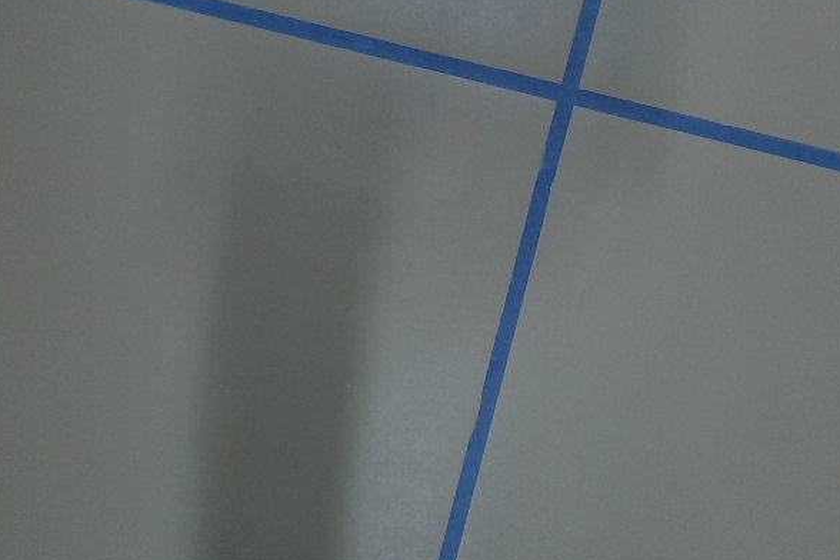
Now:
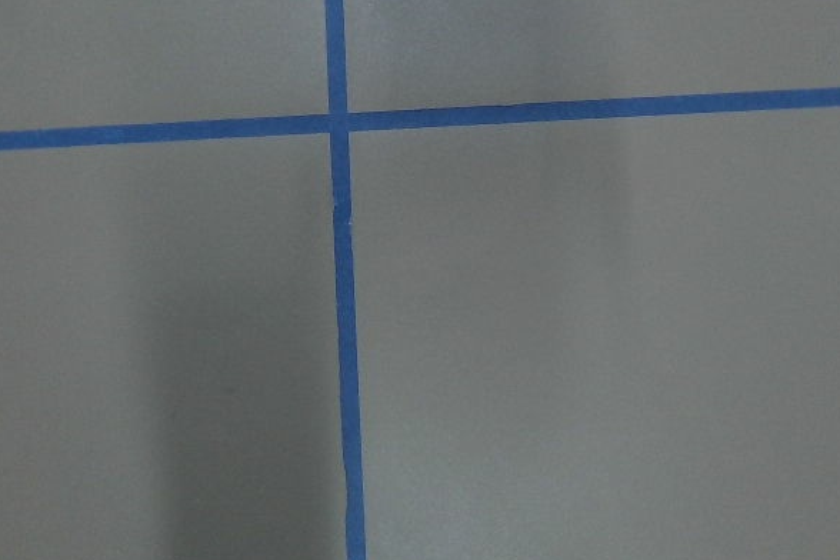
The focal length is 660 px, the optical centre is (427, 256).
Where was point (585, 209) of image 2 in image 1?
[759, 237]
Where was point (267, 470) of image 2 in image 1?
[414, 379]
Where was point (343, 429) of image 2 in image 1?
[489, 363]
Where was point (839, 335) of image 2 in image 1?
out of view
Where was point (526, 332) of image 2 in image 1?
[673, 328]
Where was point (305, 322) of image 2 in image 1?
[483, 261]
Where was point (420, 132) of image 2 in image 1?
[636, 124]
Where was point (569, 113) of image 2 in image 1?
[773, 148]
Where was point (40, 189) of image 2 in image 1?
[284, 74]
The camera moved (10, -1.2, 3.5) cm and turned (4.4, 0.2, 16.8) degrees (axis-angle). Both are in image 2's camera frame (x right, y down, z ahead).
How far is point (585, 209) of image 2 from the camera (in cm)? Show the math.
Match in image 1: (759, 237)
Lens distortion: small
Corrected for the turn = (759, 237) rotated by (-4.4, -0.2, -16.8) degrees = (742, 193)
Disparity in x = 742 - 585 = 157 px
Pixels from centre = 742 - 427 = 315 px
Depth = (focal length * move right - pixels from centre * move ahead) / disparity = (660 * 10 - 315 * 3.5) / 157 = (6600 - 1102.5) / 157 = 5497.5 / 157 = 35.0 cm
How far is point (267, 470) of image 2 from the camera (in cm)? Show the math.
Match in image 1: (414, 379)
Lens distortion: small
Corrected for the turn = (414, 379) rotated by (-4.4, -0.2, -16.8) degrees = (456, 430)
Disparity in x = 456 - 267 = 189 px
Pixels from centre = 456 - 427 = 29 px
Depth = (focal length * move right - pixels from centre * move ahead) / disparity = (660 * 10 - 29 * 3.5) / 189 = (6600 - 101.5) / 189 = 6498.5 / 189 = 34.4 cm
